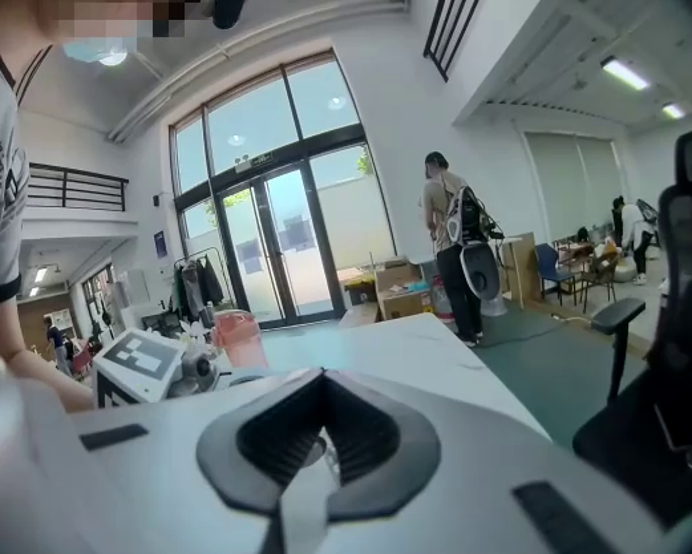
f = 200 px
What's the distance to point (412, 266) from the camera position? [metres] Roughly 2.13 meters from the viewpoint.
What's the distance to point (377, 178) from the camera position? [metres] Roughly 2.56 meters from the viewpoint.
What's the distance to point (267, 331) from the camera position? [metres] Roughly 2.98 meters from the viewpoint.
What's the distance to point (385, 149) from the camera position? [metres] Roughly 2.24 meters from the viewpoint.
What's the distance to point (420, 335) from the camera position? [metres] Roughly 0.49 meters from the viewpoint.
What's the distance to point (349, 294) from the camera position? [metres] Roughly 2.54 meters from the viewpoint.
